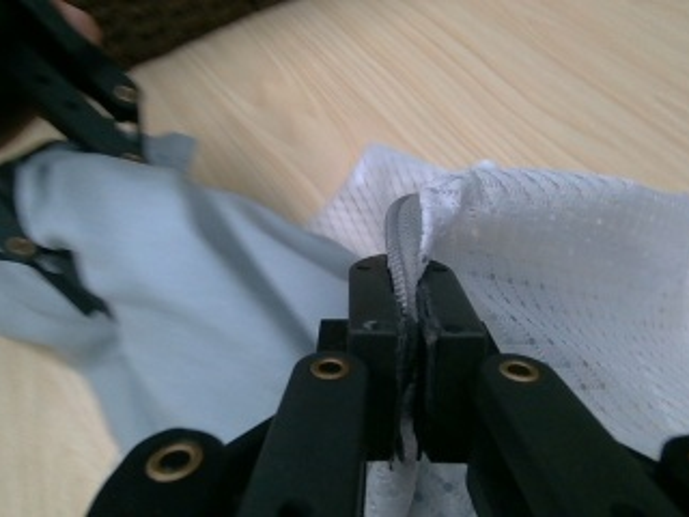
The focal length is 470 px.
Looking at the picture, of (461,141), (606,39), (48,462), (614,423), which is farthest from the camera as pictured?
(606,39)

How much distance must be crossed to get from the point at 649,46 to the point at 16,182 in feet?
1.124

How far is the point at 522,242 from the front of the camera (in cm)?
15.4

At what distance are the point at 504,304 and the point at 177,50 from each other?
0.955ft

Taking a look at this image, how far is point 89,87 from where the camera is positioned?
155 millimetres

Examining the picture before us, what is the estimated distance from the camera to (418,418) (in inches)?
3.16

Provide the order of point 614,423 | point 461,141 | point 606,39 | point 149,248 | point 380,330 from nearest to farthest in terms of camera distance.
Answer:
point 380,330
point 149,248
point 614,423
point 461,141
point 606,39

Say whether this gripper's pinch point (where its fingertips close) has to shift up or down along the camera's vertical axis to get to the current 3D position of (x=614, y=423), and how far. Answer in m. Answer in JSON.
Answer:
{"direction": "down", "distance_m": 0.056}

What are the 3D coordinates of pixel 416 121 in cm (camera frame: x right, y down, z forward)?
(4.3, -8.0, 27.4)

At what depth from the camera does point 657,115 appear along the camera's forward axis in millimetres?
259

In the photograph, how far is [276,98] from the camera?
0.971 feet

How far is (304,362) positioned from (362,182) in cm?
18.5

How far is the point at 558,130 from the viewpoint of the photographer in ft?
0.855

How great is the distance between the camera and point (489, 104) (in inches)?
10.86

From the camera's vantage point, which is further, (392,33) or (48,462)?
(392,33)

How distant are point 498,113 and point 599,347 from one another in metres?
0.150

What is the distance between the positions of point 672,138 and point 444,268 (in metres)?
0.228

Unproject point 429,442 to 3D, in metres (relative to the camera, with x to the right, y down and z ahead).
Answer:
(0.014, 0.030, 0.075)

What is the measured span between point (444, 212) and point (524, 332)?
79 mm

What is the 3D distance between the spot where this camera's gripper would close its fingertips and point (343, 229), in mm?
126

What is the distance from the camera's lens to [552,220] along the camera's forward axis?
15.1 centimetres

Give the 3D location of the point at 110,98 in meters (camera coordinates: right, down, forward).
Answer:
(-0.076, -0.052, 0.153)

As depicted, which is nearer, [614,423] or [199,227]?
[199,227]

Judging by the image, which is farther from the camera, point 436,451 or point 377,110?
point 377,110

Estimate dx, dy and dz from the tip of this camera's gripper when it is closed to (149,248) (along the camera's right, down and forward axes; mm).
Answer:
(-70, -9, 33)

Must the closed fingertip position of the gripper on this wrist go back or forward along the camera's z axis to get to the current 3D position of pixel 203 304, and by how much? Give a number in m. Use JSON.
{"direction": "forward", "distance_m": 0.033}

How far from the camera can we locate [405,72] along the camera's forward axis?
0.974 ft
